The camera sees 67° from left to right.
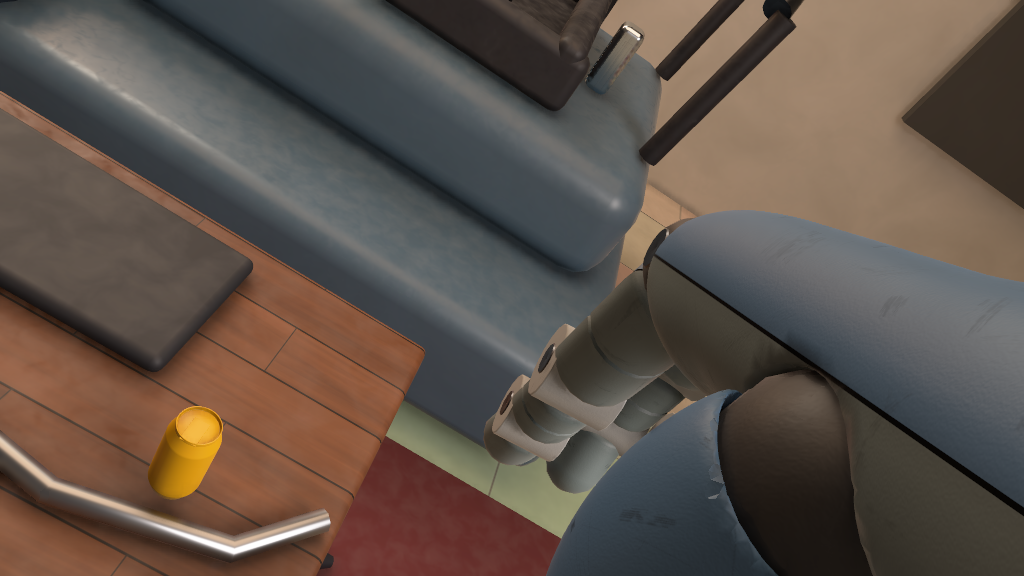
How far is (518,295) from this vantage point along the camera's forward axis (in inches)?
72.21

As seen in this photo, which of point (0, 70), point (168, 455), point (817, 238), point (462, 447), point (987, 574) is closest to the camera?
point (987, 574)

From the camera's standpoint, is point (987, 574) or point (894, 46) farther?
point (894, 46)

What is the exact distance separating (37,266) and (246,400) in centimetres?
23.6

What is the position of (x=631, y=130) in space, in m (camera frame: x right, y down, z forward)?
(0.321, -0.423, 2.081)

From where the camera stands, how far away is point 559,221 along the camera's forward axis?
6.183ft

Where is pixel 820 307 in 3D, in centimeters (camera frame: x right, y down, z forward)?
(4.8, 0.3, 12.1)

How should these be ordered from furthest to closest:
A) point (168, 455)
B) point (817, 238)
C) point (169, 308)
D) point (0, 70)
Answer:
point (0, 70) > point (169, 308) > point (168, 455) > point (817, 238)

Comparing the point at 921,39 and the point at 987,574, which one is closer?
the point at 987,574

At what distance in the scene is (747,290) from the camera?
5.58 inches

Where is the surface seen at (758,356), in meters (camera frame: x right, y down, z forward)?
(0.041, 0.012, 0.130)

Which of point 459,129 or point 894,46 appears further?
point 894,46

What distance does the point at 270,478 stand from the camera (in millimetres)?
754

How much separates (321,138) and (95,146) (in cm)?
47.8

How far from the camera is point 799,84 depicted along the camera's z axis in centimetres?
333.0

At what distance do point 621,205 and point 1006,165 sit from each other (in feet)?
7.52

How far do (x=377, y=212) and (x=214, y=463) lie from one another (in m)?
1.09

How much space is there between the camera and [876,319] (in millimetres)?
110

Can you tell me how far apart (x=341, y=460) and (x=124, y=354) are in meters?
0.24

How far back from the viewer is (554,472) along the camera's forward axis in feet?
1.04

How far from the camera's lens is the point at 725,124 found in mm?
3494

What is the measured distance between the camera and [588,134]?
1.91 metres

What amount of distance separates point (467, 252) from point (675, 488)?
1.74 m
